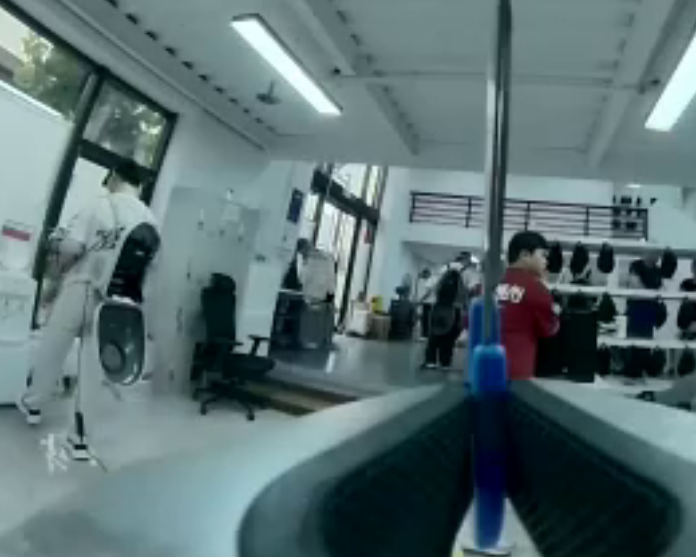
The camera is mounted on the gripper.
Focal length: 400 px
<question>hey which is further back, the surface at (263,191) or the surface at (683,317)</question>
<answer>The surface at (263,191) lies farther out.</answer>
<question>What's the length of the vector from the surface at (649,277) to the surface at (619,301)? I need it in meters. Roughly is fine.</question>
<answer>~0.3 meters</answer>
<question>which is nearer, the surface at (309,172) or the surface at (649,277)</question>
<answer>I'd say the surface at (649,277).</answer>
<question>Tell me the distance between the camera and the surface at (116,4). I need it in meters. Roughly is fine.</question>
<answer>About 2.6 meters.</answer>
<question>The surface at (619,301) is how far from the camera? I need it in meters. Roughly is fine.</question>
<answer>Somewhere near 2.9 meters.</answer>
